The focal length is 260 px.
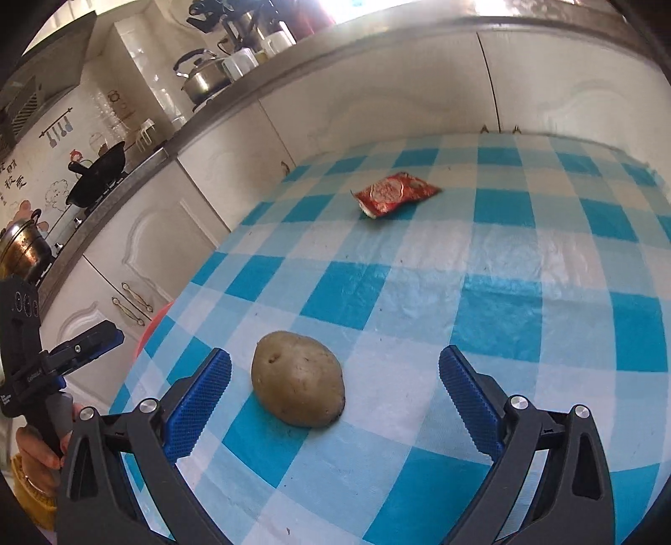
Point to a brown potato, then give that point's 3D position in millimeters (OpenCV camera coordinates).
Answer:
[298, 378], at (-21, 54, 130)

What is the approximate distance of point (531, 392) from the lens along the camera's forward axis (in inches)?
3.69

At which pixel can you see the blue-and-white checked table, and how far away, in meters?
(524, 268), 0.142 meters

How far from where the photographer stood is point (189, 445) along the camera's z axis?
0.063 m

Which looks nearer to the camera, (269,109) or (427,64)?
(427,64)

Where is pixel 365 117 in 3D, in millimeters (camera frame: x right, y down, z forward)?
(47, -265, 365)

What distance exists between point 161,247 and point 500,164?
0.829 metres

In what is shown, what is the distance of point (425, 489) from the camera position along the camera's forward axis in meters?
0.085

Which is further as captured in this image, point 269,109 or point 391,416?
point 269,109

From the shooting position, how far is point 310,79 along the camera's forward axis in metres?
0.336

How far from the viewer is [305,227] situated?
0.283 meters

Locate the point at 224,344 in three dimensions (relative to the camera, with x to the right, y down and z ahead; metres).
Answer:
(-0.098, 0.058, 0.205)

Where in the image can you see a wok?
(101, 172)

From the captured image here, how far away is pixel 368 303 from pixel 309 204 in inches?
7.48

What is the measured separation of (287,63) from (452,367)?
454 millimetres

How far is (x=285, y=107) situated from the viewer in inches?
15.72

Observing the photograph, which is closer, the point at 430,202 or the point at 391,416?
the point at 391,416

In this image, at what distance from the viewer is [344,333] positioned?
6.61 inches

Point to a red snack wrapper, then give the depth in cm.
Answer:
[394,194], 23.3 cm

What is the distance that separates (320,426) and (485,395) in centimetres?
9.1

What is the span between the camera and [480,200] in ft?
0.666

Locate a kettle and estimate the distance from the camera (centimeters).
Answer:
(201, 80), 59.7 centimeters
